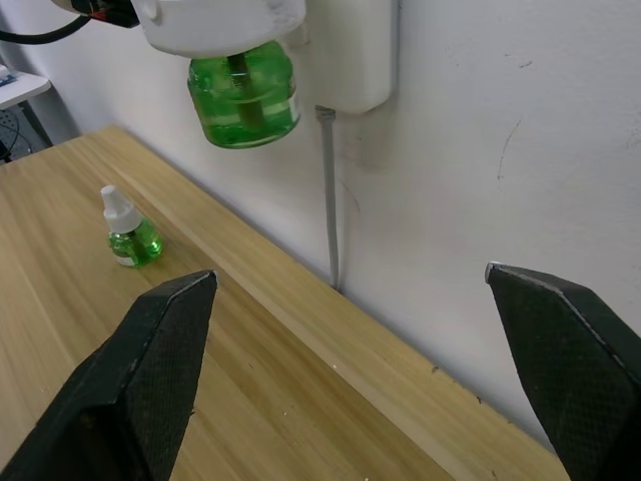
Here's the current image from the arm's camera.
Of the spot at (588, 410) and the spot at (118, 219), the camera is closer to the spot at (588, 410).
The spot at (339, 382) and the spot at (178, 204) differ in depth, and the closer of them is the spot at (339, 382).
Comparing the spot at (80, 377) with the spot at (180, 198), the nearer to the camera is the spot at (80, 377).
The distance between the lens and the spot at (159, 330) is 7 cm.
